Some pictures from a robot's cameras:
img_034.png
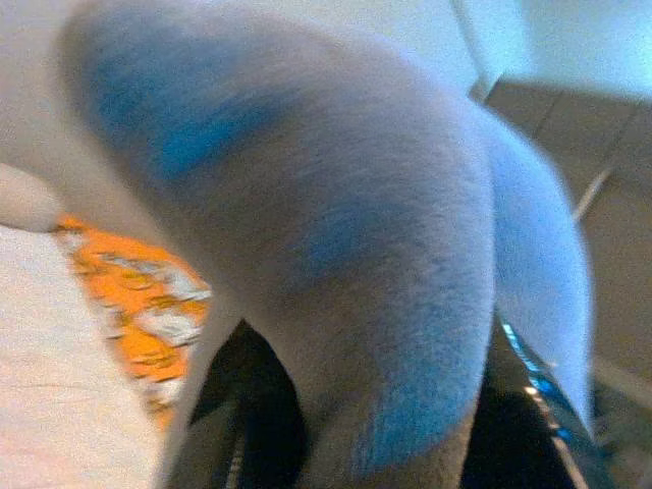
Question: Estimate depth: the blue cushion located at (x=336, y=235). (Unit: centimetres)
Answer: 5.9 centimetres, roughly.

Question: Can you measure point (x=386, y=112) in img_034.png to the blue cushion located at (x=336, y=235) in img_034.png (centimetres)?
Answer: approx 2.0 centimetres

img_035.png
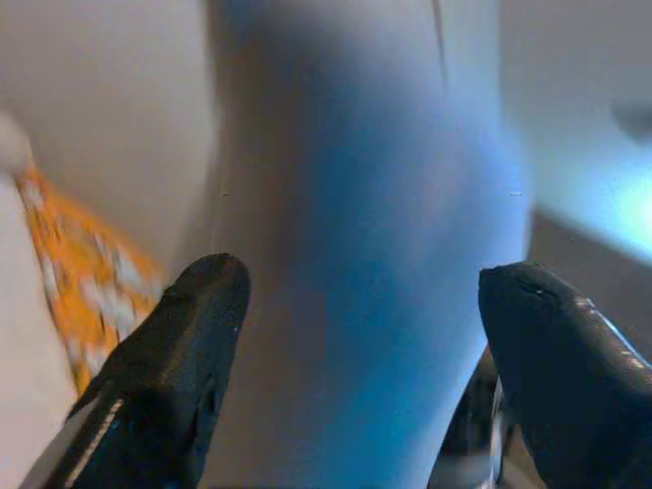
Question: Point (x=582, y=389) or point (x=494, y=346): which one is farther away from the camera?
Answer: Farther: point (x=494, y=346)

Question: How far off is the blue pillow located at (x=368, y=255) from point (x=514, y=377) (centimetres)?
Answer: 4.0 centimetres

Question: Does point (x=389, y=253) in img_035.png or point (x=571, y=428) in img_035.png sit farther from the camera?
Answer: Point (x=389, y=253) in img_035.png lies farther out.

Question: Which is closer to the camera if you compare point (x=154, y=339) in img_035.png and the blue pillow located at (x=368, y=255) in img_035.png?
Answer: Pretty sure it's point (x=154, y=339) in img_035.png.

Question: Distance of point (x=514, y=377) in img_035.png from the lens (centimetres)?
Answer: 8.4 centimetres.

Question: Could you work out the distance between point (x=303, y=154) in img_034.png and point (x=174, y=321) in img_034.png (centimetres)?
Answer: That's roughly 92.2 centimetres.

